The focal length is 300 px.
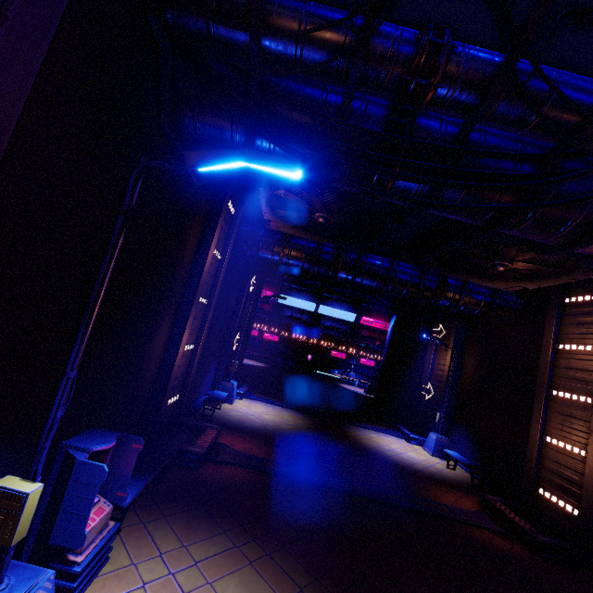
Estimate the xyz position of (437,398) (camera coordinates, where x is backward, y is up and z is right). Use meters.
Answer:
(-17.98, -6.21, 8.57)

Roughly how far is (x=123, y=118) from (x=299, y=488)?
31.5 feet

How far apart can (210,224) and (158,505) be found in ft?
23.4

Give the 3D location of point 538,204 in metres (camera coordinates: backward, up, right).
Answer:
(-4.73, 1.47, 3.87)

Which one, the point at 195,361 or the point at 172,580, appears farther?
the point at 195,361

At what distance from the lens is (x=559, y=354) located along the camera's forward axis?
10984 millimetres

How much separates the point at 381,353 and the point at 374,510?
43.4 meters

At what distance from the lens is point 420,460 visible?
14.2 m

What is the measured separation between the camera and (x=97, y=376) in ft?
18.3

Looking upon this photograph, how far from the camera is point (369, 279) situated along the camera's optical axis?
45.4 feet

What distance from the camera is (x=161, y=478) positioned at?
7.32 meters

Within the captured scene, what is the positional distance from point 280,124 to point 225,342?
13993 mm

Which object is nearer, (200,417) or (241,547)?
(241,547)

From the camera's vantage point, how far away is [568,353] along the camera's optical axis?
1064 cm

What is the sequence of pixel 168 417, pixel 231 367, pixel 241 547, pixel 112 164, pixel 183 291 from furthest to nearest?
pixel 231 367 > pixel 168 417 > pixel 183 291 > pixel 241 547 > pixel 112 164

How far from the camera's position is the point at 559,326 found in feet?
36.9

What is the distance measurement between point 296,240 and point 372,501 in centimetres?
1026

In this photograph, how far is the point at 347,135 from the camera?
5.17 meters

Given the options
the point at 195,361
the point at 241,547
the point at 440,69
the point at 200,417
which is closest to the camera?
the point at 440,69

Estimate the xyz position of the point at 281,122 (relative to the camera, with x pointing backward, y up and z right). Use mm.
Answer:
(-4902, 2872, -253)

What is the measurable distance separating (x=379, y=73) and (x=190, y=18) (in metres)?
2.88

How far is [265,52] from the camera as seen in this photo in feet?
14.7

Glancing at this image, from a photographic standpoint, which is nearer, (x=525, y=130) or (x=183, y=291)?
(x=525, y=130)
